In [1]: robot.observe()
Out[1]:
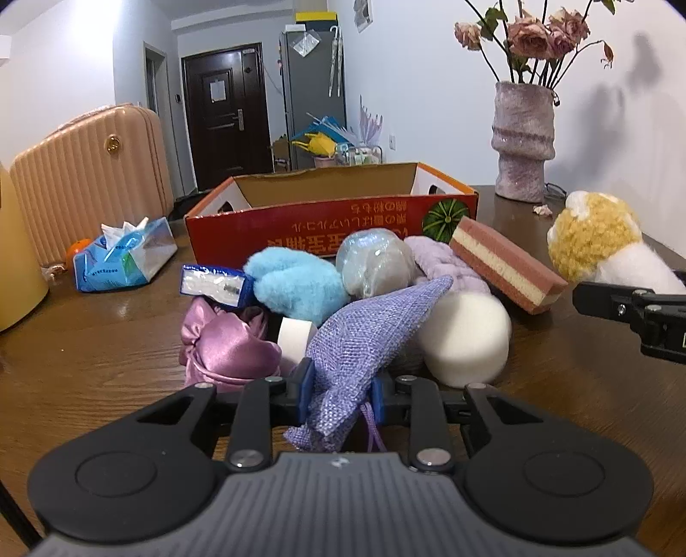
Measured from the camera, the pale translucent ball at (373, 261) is twenty-four centimetres away.
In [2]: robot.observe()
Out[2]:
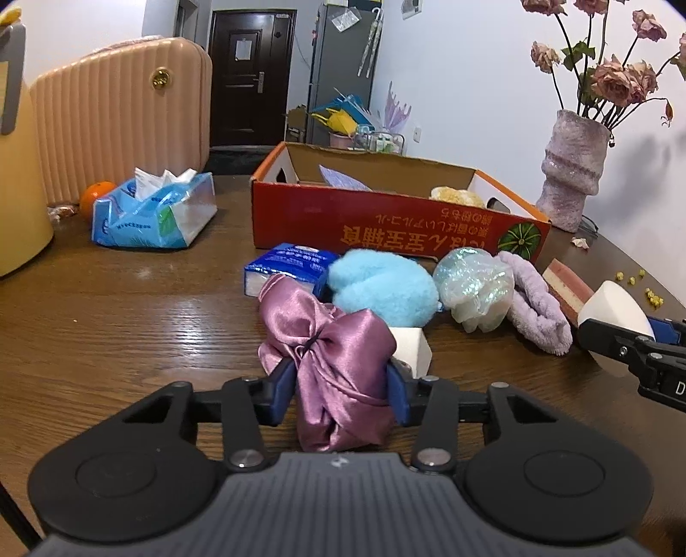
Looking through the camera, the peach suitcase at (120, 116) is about thirty-one centimetres away.
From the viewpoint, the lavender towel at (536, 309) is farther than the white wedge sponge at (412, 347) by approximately six centimetres.
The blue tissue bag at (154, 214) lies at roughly twenty-eight centimetres from the camera.
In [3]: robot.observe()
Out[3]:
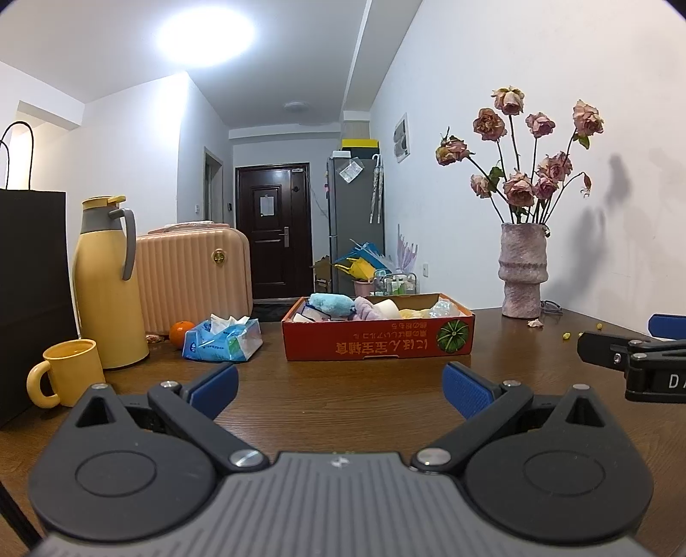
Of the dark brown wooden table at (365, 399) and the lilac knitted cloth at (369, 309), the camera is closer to the dark brown wooden table.
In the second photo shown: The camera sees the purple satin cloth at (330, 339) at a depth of fifteen centimetres.
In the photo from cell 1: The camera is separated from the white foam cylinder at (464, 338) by eighteen centimetres.
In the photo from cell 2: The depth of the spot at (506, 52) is eighty-seven centimetres.
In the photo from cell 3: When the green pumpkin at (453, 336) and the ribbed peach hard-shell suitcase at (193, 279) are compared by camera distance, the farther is the ribbed peach hard-shell suitcase.
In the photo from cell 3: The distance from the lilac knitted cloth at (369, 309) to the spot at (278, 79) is three hundred thirty-eight centimetres.
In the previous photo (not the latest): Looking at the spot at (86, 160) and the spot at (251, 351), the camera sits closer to the spot at (251, 351).
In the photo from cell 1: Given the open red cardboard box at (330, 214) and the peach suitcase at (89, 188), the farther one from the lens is the peach suitcase.
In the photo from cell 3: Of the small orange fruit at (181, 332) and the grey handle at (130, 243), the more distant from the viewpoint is the small orange fruit.
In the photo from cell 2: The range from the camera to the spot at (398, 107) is one hundred ninety-eight centimetres.
